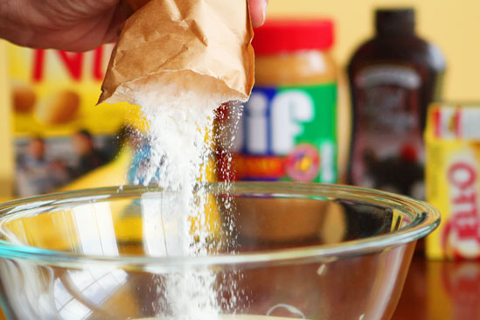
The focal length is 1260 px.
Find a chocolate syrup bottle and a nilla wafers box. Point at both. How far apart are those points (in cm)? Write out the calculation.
Chocolate syrup bottle: pixel (393, 103), depth ≈ 97.9 cm
Nilla wafers box: pixel (62, 117), depth ≈ 101.6 cm
Gap across the image ≈ 26.2 cm
Depth gap = 101.6 - 97.9 = 3.7 cm
Total distance = sqrt(gap across the image^2 + depth gap^2) = sqrt(26.2^2 + 3.7^2) = 26.5 cm
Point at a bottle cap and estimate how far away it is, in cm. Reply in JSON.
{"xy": [293, 36], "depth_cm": 95.4}
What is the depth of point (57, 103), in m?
1.015
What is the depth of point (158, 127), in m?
0.683
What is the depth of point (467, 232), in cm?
88.1
